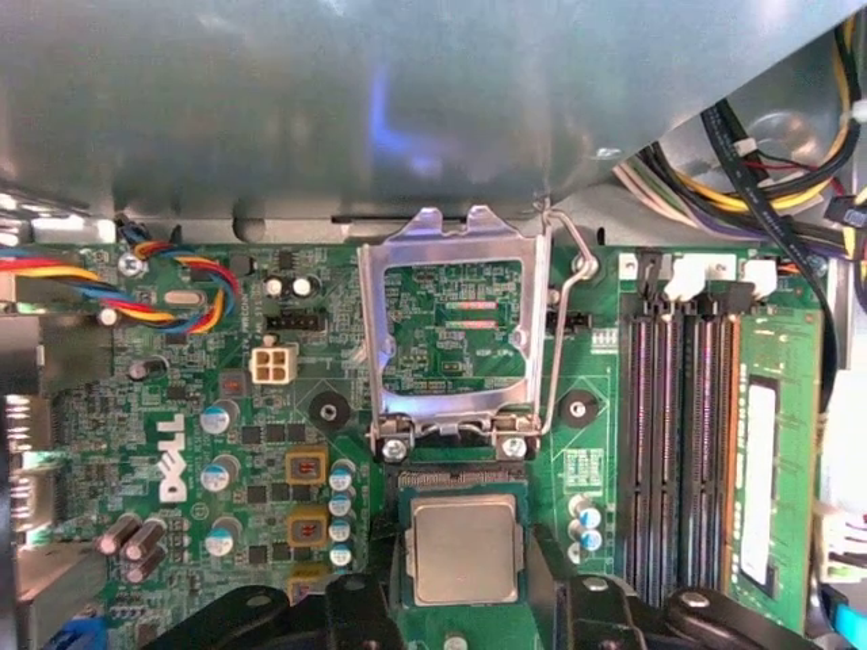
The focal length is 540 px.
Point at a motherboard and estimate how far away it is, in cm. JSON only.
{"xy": [163, 406], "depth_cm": 15.8}
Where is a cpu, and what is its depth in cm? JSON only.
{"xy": [463, 549], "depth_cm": 15.2}
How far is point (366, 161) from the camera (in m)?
0.099
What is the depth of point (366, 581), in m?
0.112
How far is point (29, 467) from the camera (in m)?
0.154
